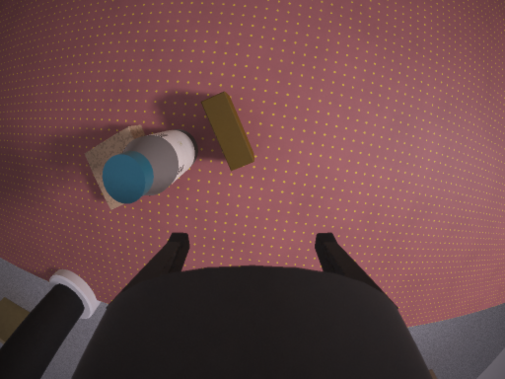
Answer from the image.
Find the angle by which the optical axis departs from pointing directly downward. Approx. 17 deg
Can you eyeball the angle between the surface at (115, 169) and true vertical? Approx. 90 deg
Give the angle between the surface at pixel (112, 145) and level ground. Approx. 0 deg
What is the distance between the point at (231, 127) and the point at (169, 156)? Approx. 5.6 cm
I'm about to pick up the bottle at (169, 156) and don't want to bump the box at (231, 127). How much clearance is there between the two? Approx. 2.7 cm
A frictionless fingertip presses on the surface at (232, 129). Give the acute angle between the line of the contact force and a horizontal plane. Approx. 90 deg
